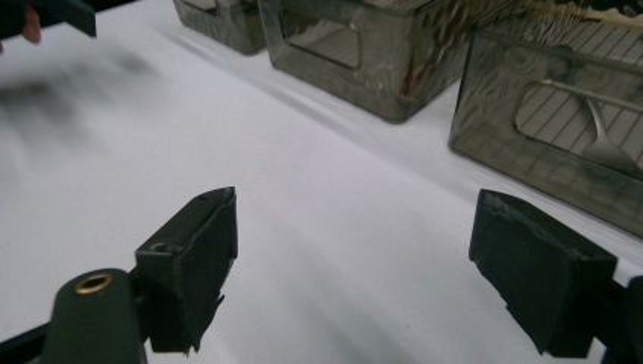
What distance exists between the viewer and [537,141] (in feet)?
0.544

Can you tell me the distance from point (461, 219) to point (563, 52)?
0.087 meters

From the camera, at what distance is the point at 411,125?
231 mm

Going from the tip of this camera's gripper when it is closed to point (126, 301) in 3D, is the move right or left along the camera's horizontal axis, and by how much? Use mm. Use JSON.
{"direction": "left", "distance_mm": 42}

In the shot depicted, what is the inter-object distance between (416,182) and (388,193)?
0.060ft

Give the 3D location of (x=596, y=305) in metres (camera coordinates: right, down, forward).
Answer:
(0.053, 0.024, 0.063)

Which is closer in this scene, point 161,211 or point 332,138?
point 161,211

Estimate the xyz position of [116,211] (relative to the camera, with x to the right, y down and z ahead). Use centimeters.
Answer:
(-12.7, 1.8, 20.4)

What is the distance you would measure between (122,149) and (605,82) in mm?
288

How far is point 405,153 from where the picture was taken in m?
0.212

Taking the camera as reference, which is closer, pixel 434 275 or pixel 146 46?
pixel 434 275

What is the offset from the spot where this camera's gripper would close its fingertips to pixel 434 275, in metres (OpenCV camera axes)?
(0.044, 0.037, 0.041)

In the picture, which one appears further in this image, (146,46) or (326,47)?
(146,46)

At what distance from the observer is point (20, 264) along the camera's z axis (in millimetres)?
183

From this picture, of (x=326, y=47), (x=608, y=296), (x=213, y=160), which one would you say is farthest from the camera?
(x=326, y=47)

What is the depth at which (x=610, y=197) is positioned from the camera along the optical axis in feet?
0.508

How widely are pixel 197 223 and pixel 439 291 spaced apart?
117 millimetres

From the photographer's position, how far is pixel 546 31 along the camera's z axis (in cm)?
26.3

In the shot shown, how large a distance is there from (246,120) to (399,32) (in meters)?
0.129

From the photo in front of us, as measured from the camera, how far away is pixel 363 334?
140 mm

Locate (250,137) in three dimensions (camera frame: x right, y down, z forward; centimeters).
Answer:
(-5.1, -3.3, 24.0)

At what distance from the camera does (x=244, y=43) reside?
12.68 inches

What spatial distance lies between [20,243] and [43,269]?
0.032 meters

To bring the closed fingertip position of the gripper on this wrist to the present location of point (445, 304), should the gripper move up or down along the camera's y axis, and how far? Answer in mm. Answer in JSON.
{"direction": "down", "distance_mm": 47}

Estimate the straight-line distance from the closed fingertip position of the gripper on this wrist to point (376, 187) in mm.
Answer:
86

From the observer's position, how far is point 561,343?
0.067 metres

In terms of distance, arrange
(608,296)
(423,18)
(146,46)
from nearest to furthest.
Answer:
(608,296), (423,18), (146,46)
